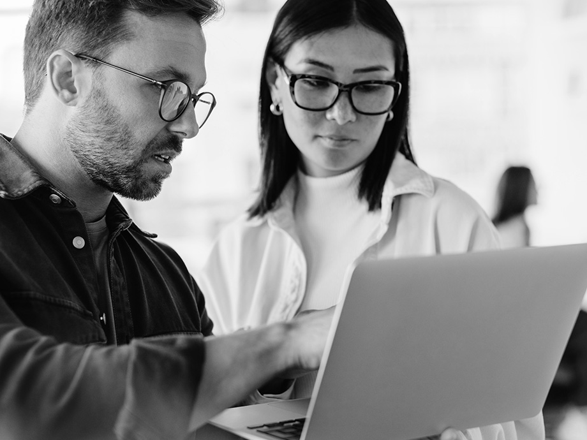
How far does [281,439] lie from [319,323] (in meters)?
0.20

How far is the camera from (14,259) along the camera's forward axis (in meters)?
1.10

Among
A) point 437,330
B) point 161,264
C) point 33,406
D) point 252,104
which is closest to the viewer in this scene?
point 33,406

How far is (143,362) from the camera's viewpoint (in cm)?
90

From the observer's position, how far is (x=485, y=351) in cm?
110

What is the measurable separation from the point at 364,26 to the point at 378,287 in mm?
885

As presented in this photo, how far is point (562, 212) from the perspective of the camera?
5.52 metres

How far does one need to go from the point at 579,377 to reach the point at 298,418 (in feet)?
9.62

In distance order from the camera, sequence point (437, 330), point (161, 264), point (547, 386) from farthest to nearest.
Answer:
point (161, 264) > point (547, 386) > point (437, 330)

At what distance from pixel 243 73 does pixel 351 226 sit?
4.23m

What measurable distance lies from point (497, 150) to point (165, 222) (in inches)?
105

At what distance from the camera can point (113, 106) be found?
1.22 meters

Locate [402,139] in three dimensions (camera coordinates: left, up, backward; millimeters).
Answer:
(-251, 185, -1840)

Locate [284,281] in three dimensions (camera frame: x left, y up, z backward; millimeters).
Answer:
(20, -132, -1719)

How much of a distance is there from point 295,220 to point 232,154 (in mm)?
4263

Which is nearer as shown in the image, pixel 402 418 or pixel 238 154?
pixel 402 418

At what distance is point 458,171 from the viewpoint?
6.31 m

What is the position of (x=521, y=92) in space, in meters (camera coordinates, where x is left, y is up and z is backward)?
(-1.78, 1.00, -6.21)

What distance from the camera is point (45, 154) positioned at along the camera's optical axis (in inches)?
49.1

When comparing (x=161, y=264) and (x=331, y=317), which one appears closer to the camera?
(x=331, y=317)

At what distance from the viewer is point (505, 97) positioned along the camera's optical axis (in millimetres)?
6294

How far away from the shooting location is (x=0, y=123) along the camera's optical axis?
201 inches

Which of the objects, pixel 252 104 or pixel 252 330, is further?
pixel 252 104
